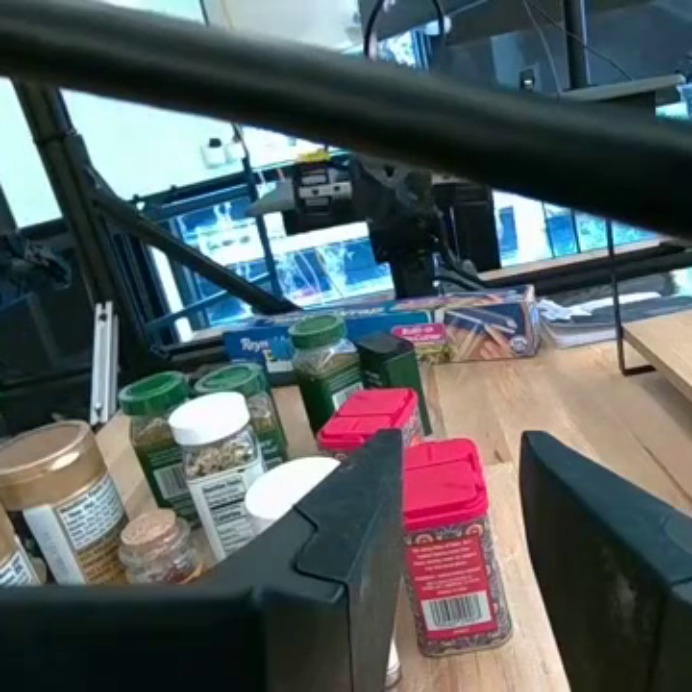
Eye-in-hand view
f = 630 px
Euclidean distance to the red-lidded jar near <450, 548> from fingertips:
18 cm.
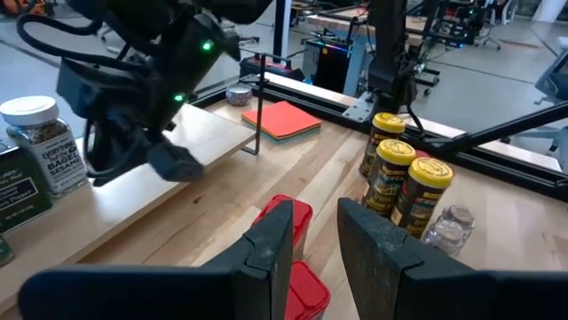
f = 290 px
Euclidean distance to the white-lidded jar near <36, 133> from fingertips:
33 cm.
